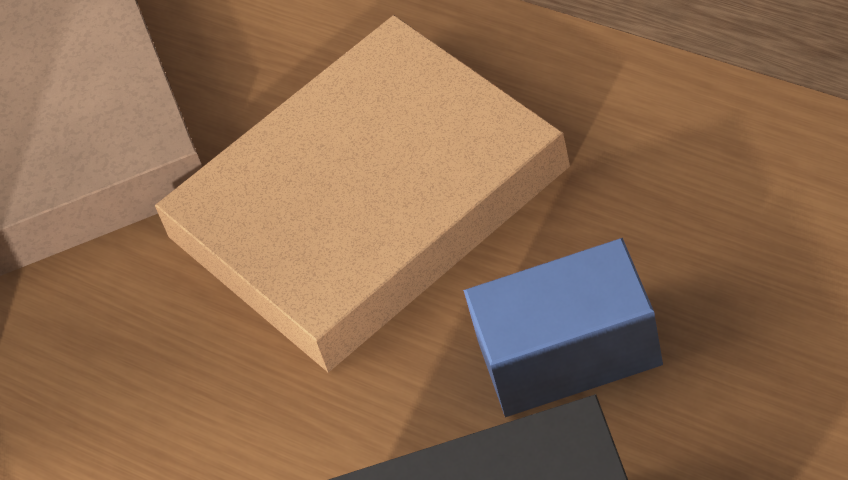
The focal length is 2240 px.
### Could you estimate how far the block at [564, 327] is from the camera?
~106.1 cm

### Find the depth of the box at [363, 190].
~115.9 cm

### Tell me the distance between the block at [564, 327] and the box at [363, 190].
~15.4 cm

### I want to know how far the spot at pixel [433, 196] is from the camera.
~114.8 cm

